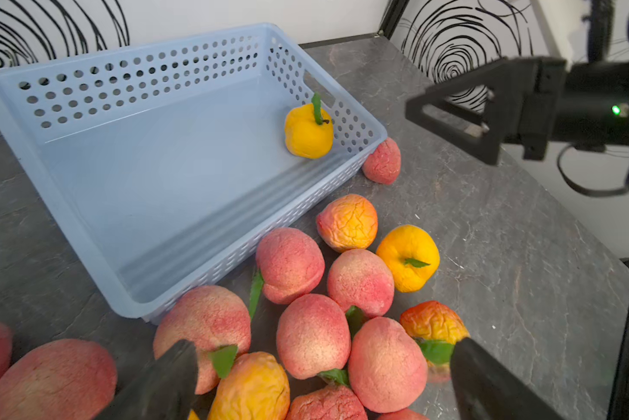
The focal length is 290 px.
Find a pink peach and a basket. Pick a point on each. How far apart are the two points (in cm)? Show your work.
Pink peach: pixel (386, 362), depth ≈ 23.9 cm
Basket: pixel (145, 133), depth ≈ 36.1 cm
Gap in the image plane ≈ 33.8 cm
Depth gap = 36.1 - 23.9 = 12.2 cm
Total distance = √(gap in the image plane² + depth gap²) = √(33.8² + 12.2²) = 35.9 cm
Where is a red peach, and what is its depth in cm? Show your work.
Pixel: (312, 332)
Edges: (276, 345), (347, 324)
Span in pixels = √((347 - 276)² + (345 - 324)²) = 74 px
Physical span ≈ 6.2 cm
Depth = focal length · physical span / span in pixels = 290 · 6.2 / 74 = 24.3 cm
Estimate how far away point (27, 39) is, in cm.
34.9
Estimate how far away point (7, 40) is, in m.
0.338
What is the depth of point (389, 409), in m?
0.243
